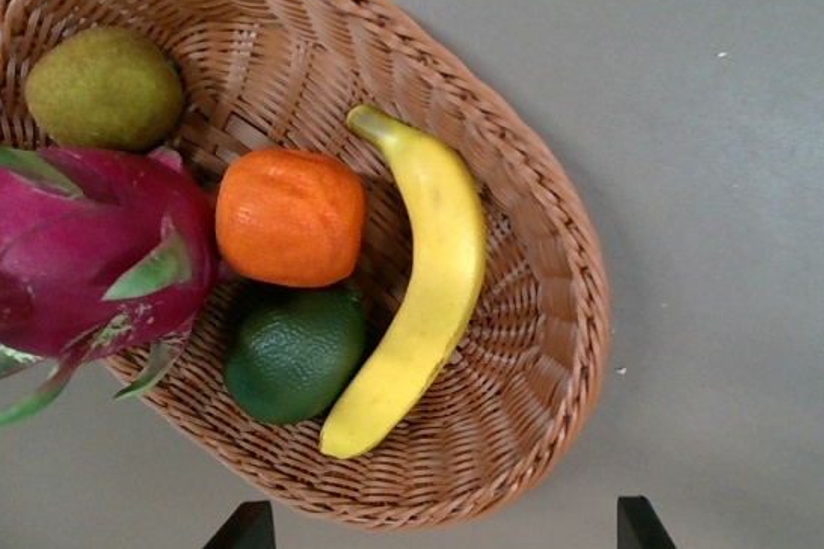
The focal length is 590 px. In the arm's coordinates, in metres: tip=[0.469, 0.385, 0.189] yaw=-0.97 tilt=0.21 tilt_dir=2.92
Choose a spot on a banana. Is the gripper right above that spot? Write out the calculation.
Banana: pixel (432, 178)
Spot straight below the gripper: (510, 323)
Offset right in the picture: about -0.034 m
Offset up in the picture: about 0.084 m
Picture right, in the arm's axes = (cos(yaw), sin(yaw)) = (cos(-0.97), sin(-0.97)) = (0.565, -0.825)
Picture up, in the arm's axes = (-sin(yaw), cos(yaw)) = (0.825, 0.565)
Move = offset right * picture right + offset up * picture up = -0.034 * (0.565, -0.825) + 0.084 * (0.825, 0.565) = (0.050, 0.076) m
Goal = tip + move = (0.469, 0.385) + (0.050, 0.076) = (0.519, 0.461) m
Length of the move = sqrt(0.050^2 + 0.076^2) = 0.091 m
Lined up (within 0.02 m)? 0.091 >= 0.02, so no
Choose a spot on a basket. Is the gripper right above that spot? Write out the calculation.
Basket: pixel (281, 38)
Spot straight below the gripper: (510, 323)
Offset right in the picture: about -0.121 m
Offset up in the picture: about 0.156 m
Picture right, in the arm's axes = (cos(yaw), sin(yaw)) = (cos(-0.97), sin(-0.97)) = (0.565, -0.825)
Picture up, in the arm's axes = (-sin(yaw), cos(yaw)) = (0.825, 0.565)
Move = offset right * picture right + offset up * picture up = -0.121 * (0.565, -0.825) + 0.156 * (0.825, 0.565) = (0.060, 0.188) m
Goal = tip + move = (0.469, 0.385) + (0.060, 0.188) = (0.529, 0.573) m
Length of the move = sqrt(0.060^2 + 0.188^2) = 0.197 m
Lined up (within 0.02 m)? 0.197 >= 0.02, so no
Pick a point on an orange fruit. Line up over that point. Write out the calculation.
Orange fruit: pixel (289, 204)
Spot straight below the gripper: (510, 323)
Offset right in the picture: about -0.095 m
Offset up in the picture: about 0.074 m
Picture right, in the arm's axes = (cos(yaw), sin(yaw)) = (cos(-0.97), sin(-0.97)) = (0.565, -0.825)
Picture up, in the arm's axes = (-sin(yaw), cos(yaw)) = (0.825, 0.565)
Move = offset right * picture right + offset up * picture up = -0.095 * (0.565, -0.825) + 0.074 * (0.825, 0.565) = (0.007, 0.120) m
Goal = tip + move = (0.469, 0.385) + (0.007, 0.120) = (0.476, 0.505) m
Length of the move = sqrt(0.007^2 + 0.120^2) = 0.120 m
Lined up to begin with (within 0.02 m)? 0.120 >= 0.02, so no
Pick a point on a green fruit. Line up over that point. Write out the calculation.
Green fruit: pixel (295, 352)
Spot straight below the gripper: (510, 323)
Offset right in the picture: about -0.103 m
Offset up in the picture: about -0.001 m
Picture right, in the arm's axes = (cos(yaw), sin(yaw)) = (cos(-0.97), sin(-0.97)) = (0.565, -0.825)
Picture up, in the arm's axes = (-sin(yaw), cos(yaw)) = (0.825, 0.565)
Move = offset right * picture right + offset up * picture up = -0.103 * (0.565, -0.825) + (-0.001) * (0.825, 0.565) = (-0.059, 0.084) m
Goal = tip + move = (0.469, 0.385) + (-0.059, 0.084) = (0.410, 0.469) m
Length of the move = sqrt((-0.059)^2 + 0.084^2) = 0.103 m
Lined up to begin with (within 0.02 m)? 0.103 >= 0.02, so no
